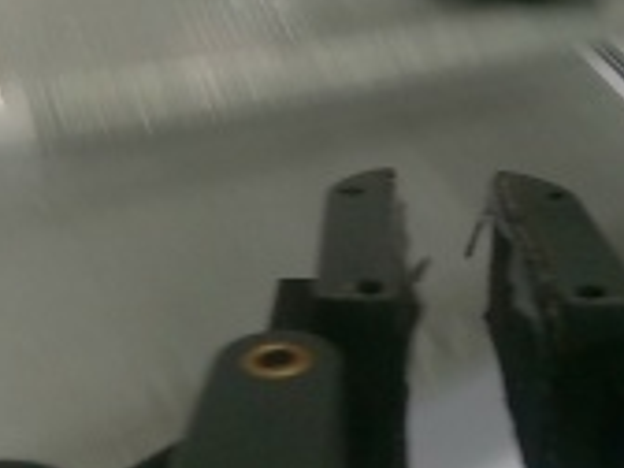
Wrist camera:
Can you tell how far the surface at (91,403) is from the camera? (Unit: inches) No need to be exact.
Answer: 12 inches
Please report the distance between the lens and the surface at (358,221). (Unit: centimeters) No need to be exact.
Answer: 10 centimeters
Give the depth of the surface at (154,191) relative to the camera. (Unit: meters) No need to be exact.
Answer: 0.36 meters
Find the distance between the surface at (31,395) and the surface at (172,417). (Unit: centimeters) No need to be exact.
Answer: 5 centimeters
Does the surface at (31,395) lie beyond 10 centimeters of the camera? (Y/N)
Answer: Y
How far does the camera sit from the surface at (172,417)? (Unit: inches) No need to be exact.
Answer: 12 inches
